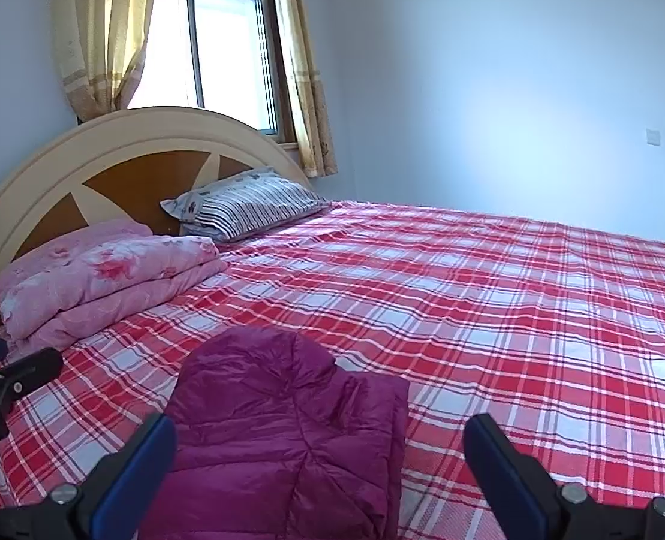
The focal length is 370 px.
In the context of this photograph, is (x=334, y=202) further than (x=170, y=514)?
Yes

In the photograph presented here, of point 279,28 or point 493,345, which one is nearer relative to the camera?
point 493,345

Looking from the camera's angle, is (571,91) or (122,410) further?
(571,91)

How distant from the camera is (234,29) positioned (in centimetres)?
173.3

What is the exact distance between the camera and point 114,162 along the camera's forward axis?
43.97 inches

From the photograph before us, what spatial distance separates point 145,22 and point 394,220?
1.290m

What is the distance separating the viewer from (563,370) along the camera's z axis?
44.3cm

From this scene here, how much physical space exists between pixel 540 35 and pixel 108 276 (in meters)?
2.475

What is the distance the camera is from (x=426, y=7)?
193.1 centimetres

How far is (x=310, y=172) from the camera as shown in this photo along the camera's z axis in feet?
6.748

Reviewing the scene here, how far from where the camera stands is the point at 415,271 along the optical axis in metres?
0.837

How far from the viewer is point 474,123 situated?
81.84 inches

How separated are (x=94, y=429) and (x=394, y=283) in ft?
2.071

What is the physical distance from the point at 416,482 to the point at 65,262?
92.1cm

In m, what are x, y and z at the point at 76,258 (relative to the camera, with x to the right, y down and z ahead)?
(-0.630, -0.048, 0.760)

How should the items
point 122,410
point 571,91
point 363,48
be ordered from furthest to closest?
1. point 363,48
2. point 571,91
3. point 122,410

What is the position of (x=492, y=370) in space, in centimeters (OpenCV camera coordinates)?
(22.7, 13.5, 47.2)

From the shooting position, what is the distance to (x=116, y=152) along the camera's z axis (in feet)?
3.662

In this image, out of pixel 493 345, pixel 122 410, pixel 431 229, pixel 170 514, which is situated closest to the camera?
pixel 170 514

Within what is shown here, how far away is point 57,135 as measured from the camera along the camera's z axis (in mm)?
954

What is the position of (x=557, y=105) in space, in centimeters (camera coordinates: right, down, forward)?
(134.3, -102.7, 176.6)

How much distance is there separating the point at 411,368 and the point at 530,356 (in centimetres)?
18.8

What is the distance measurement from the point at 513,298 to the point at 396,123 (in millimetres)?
1969
